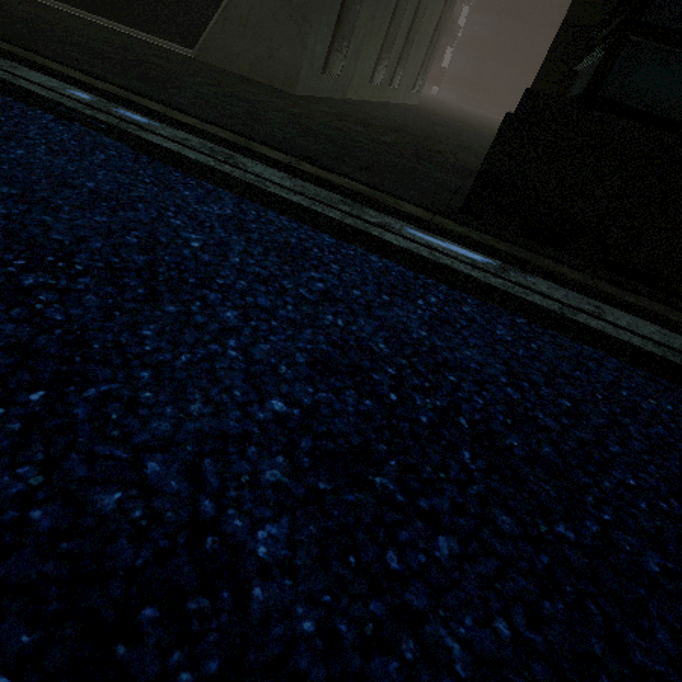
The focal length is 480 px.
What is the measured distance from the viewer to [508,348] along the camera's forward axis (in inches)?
90.0

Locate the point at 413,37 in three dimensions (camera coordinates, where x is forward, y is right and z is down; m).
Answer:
(13.90, 1.97, -8.62)

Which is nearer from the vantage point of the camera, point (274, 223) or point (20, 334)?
point (20, 334)

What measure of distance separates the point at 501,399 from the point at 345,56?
32.6 ft

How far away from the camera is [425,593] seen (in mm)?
1058

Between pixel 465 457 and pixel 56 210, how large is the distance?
6.12ft

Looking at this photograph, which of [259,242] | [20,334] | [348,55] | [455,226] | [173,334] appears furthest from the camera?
[348,55]

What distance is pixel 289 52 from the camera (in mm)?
8226

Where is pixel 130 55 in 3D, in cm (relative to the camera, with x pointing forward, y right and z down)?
(640, -295, -399)

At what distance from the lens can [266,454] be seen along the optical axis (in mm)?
1220

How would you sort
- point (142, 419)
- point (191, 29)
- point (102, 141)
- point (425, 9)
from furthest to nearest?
1. point (425, 9)
2. point (191, 29)
3. point (102, 141)
4. point (142, 419)

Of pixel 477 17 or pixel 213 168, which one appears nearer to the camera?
pixel 213 168

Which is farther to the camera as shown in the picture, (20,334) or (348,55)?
(348,55)

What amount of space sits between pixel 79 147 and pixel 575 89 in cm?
589

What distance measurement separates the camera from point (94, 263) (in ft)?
5.53

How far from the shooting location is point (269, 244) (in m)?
2.40

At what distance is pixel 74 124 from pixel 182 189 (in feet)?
3.70

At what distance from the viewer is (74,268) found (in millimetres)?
1617

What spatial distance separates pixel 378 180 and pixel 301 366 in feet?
10.3

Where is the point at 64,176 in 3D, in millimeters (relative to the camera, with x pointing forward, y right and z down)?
(2265, -1391, -826)

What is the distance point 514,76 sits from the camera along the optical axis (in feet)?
137

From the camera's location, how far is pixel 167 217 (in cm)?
226

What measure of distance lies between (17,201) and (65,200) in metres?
0.21
